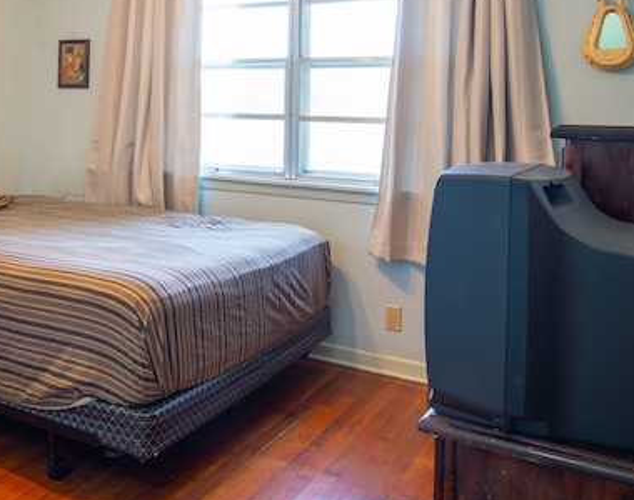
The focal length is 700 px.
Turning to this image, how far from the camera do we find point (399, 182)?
10.9 feet

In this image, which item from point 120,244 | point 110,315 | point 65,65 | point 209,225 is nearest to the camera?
point 110,315

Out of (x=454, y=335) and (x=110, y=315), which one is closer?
(x=454, y=335)

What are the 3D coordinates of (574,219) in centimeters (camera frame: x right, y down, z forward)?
(47, -6, 134)

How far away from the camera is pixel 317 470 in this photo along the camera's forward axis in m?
2.56

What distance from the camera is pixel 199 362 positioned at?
2.36 meters

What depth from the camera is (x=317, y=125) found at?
3.66 m

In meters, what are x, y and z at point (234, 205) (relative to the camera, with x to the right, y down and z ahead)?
(-0.45, -0.24, 3.80)

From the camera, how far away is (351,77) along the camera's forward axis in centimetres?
354

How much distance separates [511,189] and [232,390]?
162 cm

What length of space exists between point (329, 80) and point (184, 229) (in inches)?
43.2

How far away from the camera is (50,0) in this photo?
422cm

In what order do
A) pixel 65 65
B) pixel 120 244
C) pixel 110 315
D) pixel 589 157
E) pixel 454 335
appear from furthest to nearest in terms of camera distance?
pixel 65 65 > pixel 120 244 > pixel 110 315 > pixel 589 157 > pixel 454 335

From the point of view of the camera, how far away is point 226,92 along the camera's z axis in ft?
12.6

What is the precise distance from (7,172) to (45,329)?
7.98 feet

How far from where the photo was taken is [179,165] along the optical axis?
3772 mm

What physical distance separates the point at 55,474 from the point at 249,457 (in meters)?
0.68

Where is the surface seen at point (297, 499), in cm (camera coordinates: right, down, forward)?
(-7, 81, 236)

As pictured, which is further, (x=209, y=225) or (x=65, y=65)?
(x=65, y=65)

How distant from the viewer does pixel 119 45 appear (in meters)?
3.85

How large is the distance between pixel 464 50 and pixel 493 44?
129 millimetres

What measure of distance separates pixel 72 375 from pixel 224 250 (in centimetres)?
79

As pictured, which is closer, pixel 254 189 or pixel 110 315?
pixel 110 315
